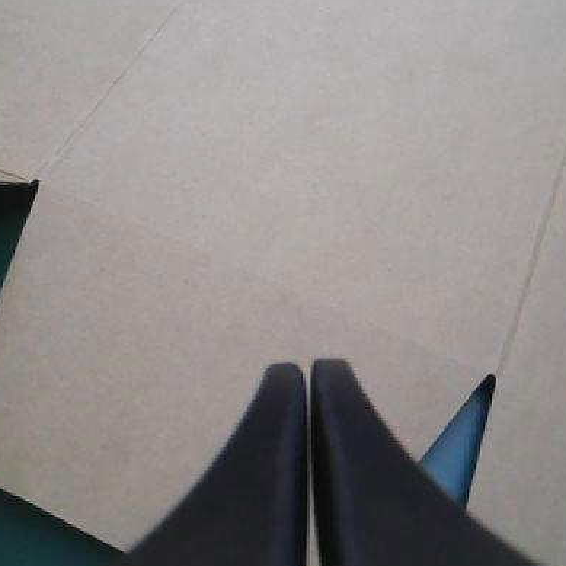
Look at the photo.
Prompt: How far must the jaws travel forward to reach the level of the board at pixel x=322, y=204? A rough figure will do. Don't use digits.
Response: fifteen centimetres

